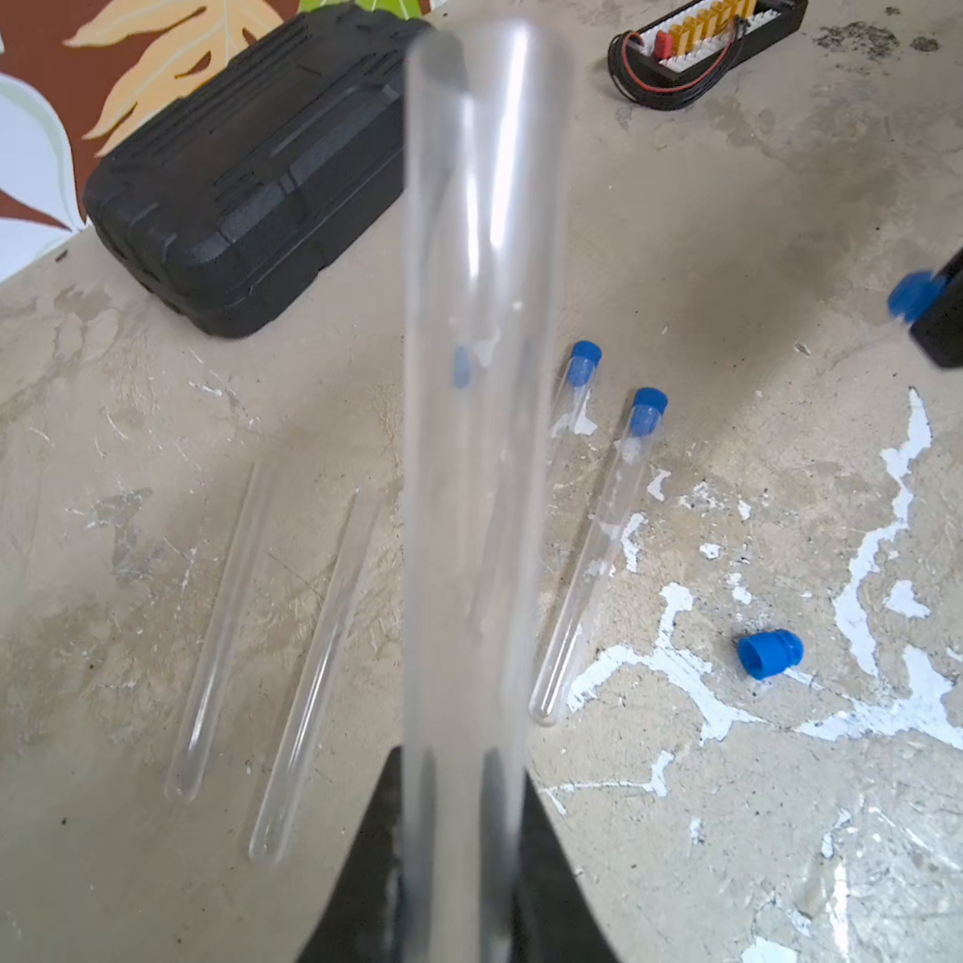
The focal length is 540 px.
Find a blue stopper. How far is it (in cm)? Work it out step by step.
Position in the image: (773, 650)
Edges: (742, 662), (801, 642)
Apparent size = √((801 - 742)² + (662 - 642)²) = 62 px
True size ≈ 2.4 cm
Distance = focal length · true size / apparent size = 540 · 2.4 / 62 = 20.9 cm
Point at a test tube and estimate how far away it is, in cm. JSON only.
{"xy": [634, 449], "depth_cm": 27.7}
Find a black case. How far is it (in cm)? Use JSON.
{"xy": [249, 182], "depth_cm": 30.9}
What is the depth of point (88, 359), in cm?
35.8
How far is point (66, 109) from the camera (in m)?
0.39
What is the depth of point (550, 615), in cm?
24.4
